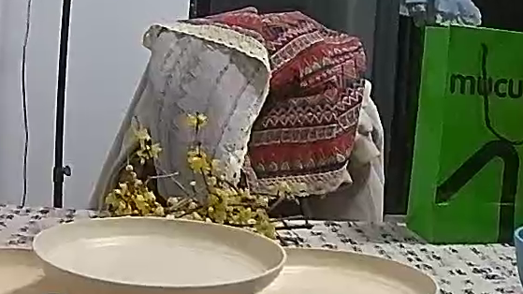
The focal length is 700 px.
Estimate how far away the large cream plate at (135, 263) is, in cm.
55.5
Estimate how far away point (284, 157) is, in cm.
136.3
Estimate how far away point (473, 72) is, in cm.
84.2
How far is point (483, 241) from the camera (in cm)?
86.7
